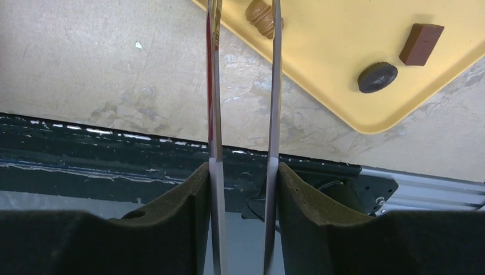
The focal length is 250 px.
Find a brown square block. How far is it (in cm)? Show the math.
Location: (423, 37)
Edges: (407, 37), (432, 49)
Apparent size = √((432 − 407)² + (49 − 37)²) = 28 px
Actual size ≈ 2.4 cm
Distance from the camera = focal length × actual size ÷ apparent size = 250 × 2.4 ÷ 28 = 21.4 cm
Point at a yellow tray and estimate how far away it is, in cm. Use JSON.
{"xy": [348, 34], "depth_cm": 22.8}
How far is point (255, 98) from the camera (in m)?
0.263
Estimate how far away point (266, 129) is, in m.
0.289
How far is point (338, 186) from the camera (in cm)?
32.8
